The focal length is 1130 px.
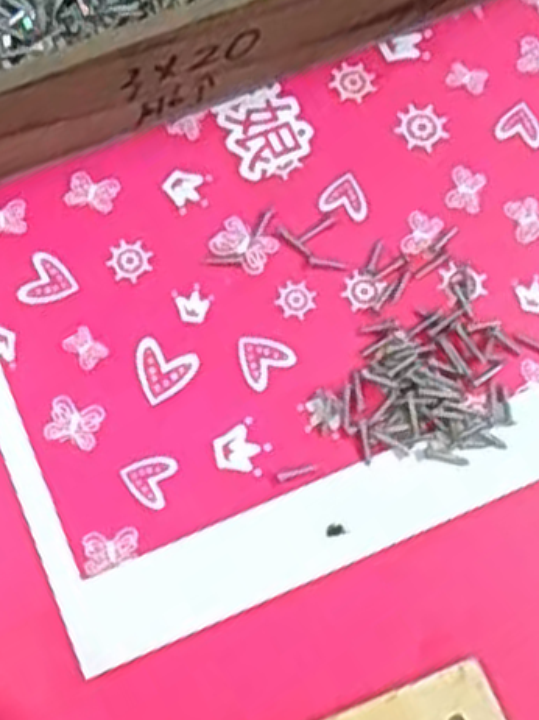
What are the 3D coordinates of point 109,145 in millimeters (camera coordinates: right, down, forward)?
(-59, -79, 409)

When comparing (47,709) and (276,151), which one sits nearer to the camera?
(47,709)

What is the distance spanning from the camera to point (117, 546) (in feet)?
1.209

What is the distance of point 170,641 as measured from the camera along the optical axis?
0.361 m

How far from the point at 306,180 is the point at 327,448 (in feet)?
0.329

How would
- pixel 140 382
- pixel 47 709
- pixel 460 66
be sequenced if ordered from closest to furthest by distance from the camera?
pixel 47 709 → pixel 140 382 → pixel 460 66

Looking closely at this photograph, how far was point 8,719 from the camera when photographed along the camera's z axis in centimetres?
34.9

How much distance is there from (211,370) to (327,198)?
78mm

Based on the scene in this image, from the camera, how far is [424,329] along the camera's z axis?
0.394m

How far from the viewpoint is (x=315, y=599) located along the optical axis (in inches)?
14.51

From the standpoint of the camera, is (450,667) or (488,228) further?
(488,228)

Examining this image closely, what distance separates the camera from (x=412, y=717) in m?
0.354

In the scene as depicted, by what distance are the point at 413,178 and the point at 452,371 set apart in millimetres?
76

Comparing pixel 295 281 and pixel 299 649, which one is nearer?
pixel 299 649

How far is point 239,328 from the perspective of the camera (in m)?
0.393

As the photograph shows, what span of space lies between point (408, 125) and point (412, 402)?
0.358 feet

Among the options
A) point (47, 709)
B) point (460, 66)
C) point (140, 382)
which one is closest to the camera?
point (47, 709)

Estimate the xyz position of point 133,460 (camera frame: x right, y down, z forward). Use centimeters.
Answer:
(-4.6, 3.3, 37.7)

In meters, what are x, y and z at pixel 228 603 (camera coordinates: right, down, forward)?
(-0.014, 0.077, 0.366)

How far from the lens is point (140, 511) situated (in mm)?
372

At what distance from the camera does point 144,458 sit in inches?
14.84

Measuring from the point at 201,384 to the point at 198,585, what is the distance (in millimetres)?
67

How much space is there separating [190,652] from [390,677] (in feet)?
0.203
